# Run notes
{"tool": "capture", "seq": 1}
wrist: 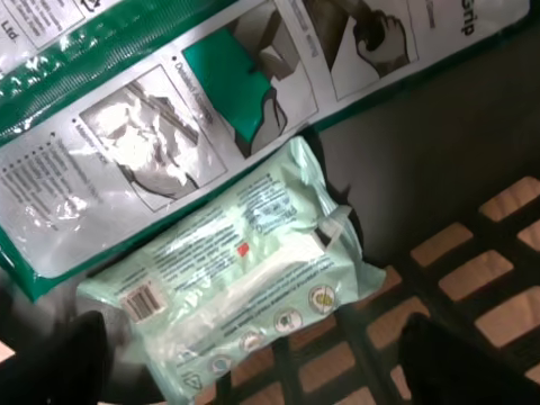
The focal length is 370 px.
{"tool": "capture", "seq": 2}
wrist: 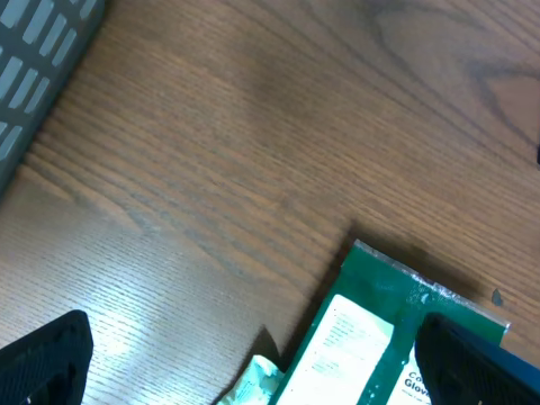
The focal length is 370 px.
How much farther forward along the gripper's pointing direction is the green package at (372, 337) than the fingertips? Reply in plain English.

Along where the gripper points, the separation between its tips and the green package at (372, 337) is 13 centimeters.

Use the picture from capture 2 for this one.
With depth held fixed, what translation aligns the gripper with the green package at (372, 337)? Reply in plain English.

To point right at the green package at (372, 337), I need to shift 9 centimeters to the right and 14 centimeters down.

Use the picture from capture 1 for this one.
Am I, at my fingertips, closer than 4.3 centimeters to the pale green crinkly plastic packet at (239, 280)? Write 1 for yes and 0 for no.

0

